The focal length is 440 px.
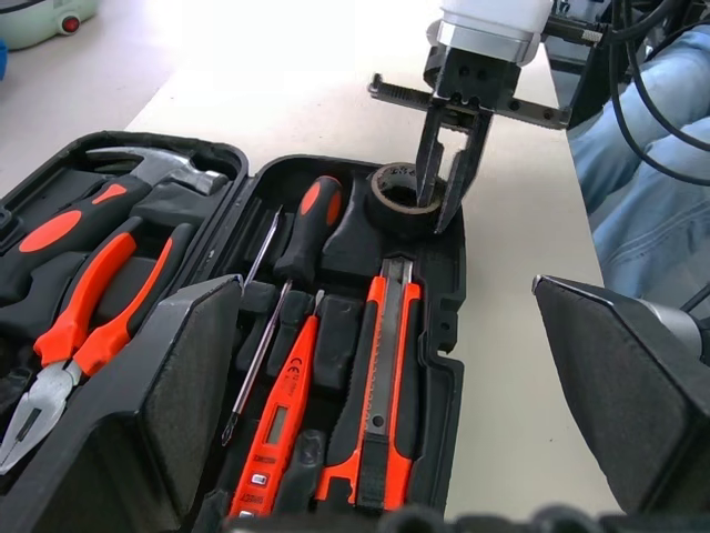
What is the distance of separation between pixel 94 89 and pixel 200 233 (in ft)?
0.935

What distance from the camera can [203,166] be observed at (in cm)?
32.0

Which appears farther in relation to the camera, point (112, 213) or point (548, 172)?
point (548, 172)

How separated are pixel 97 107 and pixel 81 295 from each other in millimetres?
263

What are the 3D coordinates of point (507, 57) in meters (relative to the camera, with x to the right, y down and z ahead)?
(0.073, -0.101, 0.206)

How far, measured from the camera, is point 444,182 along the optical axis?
27.7 centimetres

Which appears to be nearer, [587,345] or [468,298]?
[587,345]

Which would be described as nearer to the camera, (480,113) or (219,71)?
(480,113)

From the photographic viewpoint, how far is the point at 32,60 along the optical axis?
0.469m

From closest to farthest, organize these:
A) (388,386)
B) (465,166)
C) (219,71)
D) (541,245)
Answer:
(388,386), (465,166), (541,245), (219,71)

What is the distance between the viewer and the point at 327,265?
25.7 cm

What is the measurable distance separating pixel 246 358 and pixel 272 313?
0.091 feet

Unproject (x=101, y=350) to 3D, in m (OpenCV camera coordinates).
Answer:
(-0.123, 0.039, 0.211)

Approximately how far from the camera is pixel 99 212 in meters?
0.270

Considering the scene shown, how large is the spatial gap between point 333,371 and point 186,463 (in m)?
0.144

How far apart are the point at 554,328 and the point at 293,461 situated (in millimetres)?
133

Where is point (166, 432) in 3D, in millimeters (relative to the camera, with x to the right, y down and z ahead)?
(-27, 24, 64)

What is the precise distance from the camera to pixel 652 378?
0.063 m

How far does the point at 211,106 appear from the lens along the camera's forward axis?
40.8cm

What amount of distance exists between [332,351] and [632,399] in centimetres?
16.1

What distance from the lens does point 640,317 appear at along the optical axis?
0.072 meters

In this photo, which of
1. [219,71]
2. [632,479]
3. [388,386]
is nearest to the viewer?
[632,479]

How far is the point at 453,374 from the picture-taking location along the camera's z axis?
0.669 feet
